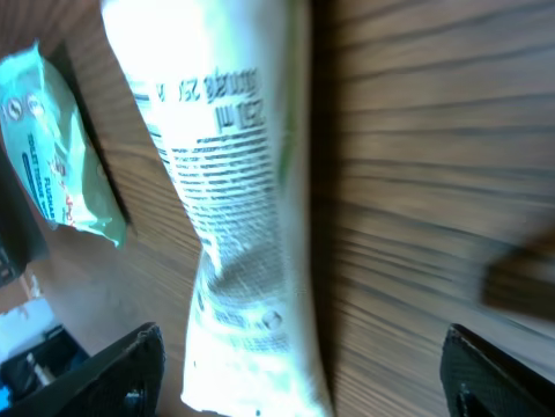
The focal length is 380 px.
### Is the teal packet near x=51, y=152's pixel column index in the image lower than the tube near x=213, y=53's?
yes

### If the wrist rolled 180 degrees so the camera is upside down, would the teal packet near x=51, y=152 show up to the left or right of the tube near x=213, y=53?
right

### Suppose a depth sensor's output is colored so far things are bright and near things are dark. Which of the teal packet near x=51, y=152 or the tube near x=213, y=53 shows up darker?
the tube

